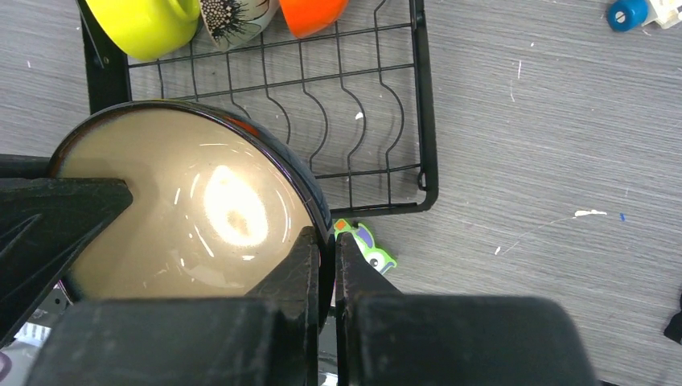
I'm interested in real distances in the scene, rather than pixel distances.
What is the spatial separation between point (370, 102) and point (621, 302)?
0.303m

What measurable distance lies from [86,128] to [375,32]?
273 mm

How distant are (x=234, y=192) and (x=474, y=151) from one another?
0.817 ft

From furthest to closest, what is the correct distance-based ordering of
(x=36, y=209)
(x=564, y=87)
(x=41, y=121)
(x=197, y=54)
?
(x=41, y=121) > (x=197, y=54) > (x=564, y=87) > (x=36, y=209)

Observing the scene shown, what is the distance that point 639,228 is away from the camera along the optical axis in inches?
12.51

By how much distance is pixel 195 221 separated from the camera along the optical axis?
0.169 metres

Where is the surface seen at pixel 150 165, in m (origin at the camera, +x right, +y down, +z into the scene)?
(-0.083, -0.014, 0.154)

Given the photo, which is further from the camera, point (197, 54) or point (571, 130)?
point (197, 54)

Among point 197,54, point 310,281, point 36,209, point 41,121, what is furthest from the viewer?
point 41,121

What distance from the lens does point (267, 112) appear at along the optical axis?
347 millimetres

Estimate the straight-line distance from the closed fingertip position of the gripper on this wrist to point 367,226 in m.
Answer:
0.196

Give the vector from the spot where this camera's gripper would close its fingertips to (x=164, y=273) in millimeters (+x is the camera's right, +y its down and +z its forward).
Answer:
(-82, 19, 21)

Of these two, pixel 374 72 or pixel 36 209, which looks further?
pixel 374 72

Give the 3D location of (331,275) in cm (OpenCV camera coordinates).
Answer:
(-0.2, 2.6, 11.6)

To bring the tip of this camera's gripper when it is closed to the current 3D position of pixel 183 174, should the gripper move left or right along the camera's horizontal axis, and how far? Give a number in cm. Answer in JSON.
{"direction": "left", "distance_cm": 6.7}

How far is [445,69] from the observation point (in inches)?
12.94

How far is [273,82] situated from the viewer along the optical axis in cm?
34.3

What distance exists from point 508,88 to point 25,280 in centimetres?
36.4

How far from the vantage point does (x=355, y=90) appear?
0.338 metres

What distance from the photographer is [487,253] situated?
1.095ft

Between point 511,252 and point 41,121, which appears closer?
point 511,252

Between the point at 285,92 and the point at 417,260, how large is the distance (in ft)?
0.695

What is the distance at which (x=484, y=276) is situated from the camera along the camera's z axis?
1.100ft

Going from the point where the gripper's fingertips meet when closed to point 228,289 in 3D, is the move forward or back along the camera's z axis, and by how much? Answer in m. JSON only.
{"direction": "forward", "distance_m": 0.020}

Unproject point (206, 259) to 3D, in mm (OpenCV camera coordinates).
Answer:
(-65, 31, 172)

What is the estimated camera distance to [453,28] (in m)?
0.326

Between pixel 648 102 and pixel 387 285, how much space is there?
0.366 meters
